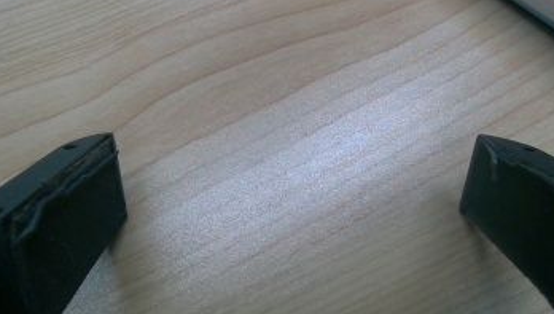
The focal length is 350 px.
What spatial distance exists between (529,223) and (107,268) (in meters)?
0.099

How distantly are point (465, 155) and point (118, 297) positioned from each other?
0.354 feet

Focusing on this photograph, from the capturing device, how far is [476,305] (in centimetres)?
9.2

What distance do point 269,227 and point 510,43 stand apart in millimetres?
108

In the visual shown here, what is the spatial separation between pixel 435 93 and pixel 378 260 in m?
0.059

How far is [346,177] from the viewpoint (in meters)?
0.104

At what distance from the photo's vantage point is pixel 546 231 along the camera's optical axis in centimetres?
6.4

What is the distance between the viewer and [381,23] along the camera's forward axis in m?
0.125

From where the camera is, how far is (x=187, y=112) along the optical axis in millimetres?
109

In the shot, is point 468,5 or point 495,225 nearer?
point 495,225

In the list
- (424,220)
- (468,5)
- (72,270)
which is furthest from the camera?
(468,5)

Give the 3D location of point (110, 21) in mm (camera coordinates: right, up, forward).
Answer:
(-59, 48, 121)

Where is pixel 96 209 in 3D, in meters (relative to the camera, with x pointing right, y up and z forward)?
(-0.039, -0.011, 0.074)

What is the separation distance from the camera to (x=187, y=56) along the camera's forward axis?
11.7cm

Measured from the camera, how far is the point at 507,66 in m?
0.120

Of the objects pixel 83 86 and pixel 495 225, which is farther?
pixel 83 86

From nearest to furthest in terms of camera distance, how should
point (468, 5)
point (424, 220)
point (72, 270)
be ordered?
1. point (72, 270)
2. point (424, 220)
3. point (468, 5)

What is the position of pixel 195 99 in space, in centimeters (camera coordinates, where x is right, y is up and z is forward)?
(-2.6, 1.9, 11.1)

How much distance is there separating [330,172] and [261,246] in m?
0.029

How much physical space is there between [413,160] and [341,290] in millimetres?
45

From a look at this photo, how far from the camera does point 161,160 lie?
0.103 m

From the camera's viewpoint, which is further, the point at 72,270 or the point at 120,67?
the point at 120,67

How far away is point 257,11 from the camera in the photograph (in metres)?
0.125
